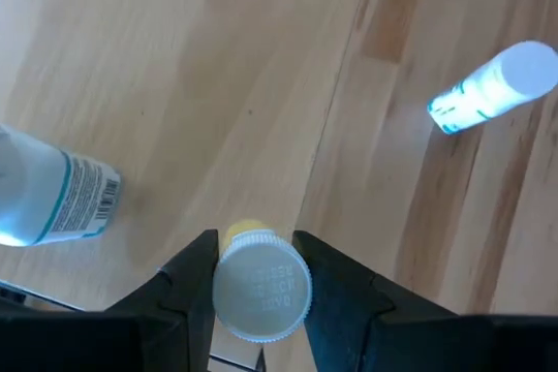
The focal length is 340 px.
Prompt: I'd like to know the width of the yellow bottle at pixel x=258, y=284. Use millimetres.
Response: 24 millimeters

